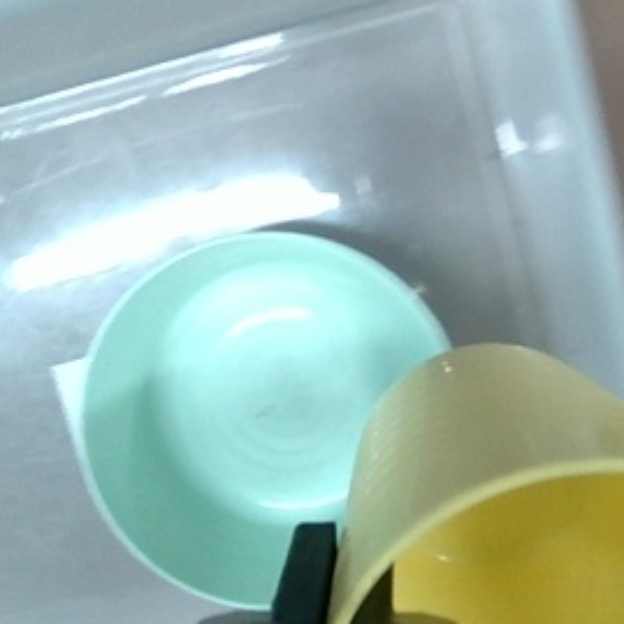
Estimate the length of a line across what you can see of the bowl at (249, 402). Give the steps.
True size ≈ 11.9 cm
Edges: (138, 553), (333, 242)
Apparent size = √((333 − 138)² + (553 − 242)²) = 367 px
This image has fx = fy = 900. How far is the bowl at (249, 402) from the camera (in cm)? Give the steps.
Depth = focal length × true size ÷ apparent size = 900 × 11.9 ÷ 367 = 29.2 cm
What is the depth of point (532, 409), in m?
0.143
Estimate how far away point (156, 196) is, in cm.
31.2
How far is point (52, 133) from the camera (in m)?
0.310
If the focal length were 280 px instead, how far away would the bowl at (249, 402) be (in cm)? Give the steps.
Depth = focal length × true size ÷ apparent size = 280 × 11.9 ÷ 367 = 9.1 cm
